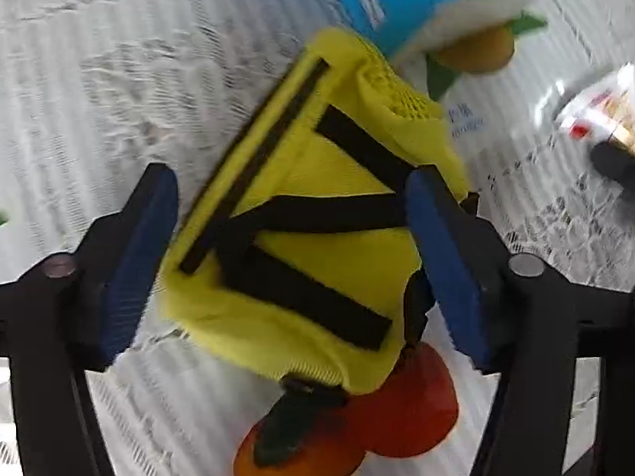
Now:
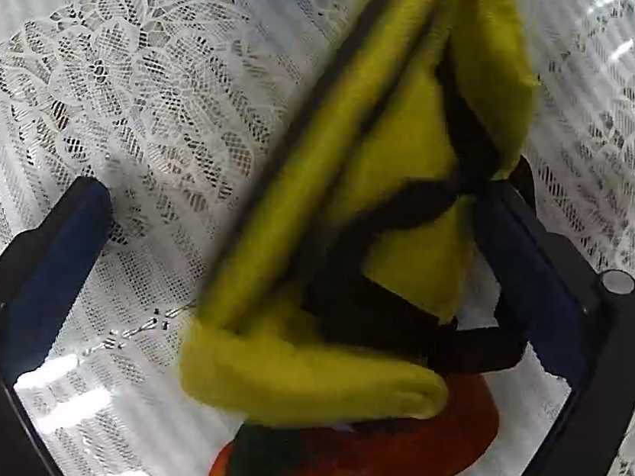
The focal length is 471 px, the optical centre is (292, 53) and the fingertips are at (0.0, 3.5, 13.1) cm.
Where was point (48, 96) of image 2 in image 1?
[138, 115]
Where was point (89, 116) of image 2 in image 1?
[177, 138]
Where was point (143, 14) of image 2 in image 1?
[230, 60]
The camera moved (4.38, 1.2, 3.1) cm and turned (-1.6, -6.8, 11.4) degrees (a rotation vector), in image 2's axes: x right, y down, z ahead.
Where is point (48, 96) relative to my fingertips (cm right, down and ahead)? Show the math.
In image 1: (138, 115)
Lens distortion: too large to triangulate
Depth by eye ≈ 12.7 cm
Right of the camera ≈ -7.3 cm
Down from the camera ≈ 1.3 cm
From the fingertips = (right, down, depth) - fingertips = (-7.3, 1.3, 12.7) - (0.0, 3.5, 13.1) = (-7.3, -2.2, -0.4) cm
Between the fingers? no
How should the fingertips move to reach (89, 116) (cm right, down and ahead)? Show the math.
In image 1: (177, 138)
Lens distortion: large, but it mostly cancels out here
Corrected for the turn = (177, 138) rotated by (1.6, 6.8, -11.4) degrees = (252, 138)
Shift in x = 252 - 89 = 163 px
Pixels from centre = 252 - 292 = -40 px
Depth = (focal length · move right - pixels from centre · move ahead) / shift = (471 · 4.38 - (-40) · 3.1) / 163 = (2062.98 - (-124)) / 163 = 2186.98 / 163 = 13.4 cm
Right of the camera ≈ -6.2 cm
Down from the camera ≈ 1.9 cm
From the fingertips = (right, down, depth) - fingertips = (-6.2, 1.9, 13.4) - (0.0, 3.5, 13.1) = (-6.2, -1.6, 0.3) cm
Between the fingers? no
